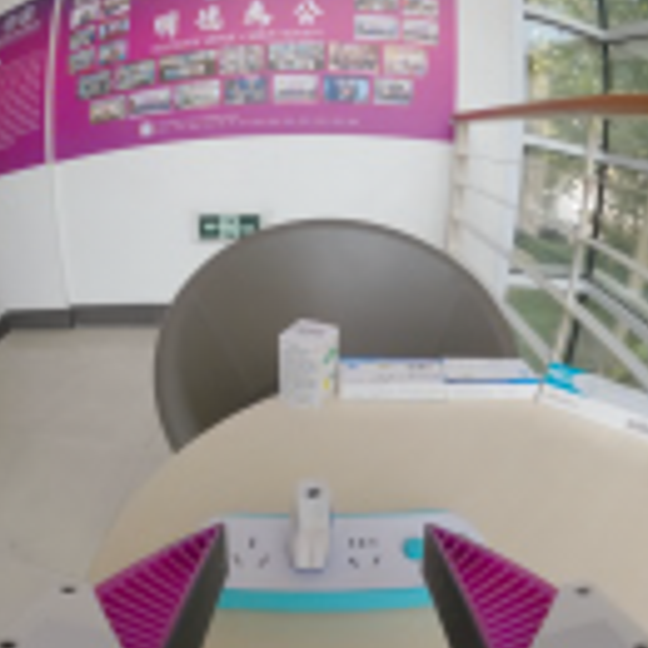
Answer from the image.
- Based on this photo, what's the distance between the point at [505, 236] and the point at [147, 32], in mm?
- 2261 mm.
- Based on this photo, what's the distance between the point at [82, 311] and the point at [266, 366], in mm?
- 1986 mm.
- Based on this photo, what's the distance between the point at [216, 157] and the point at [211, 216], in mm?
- 326 mm.
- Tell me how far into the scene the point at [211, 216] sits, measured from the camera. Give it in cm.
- 223.9 cm.
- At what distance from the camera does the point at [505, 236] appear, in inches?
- 87.5 in.
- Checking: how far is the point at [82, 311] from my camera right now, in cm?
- 245.0 cm.
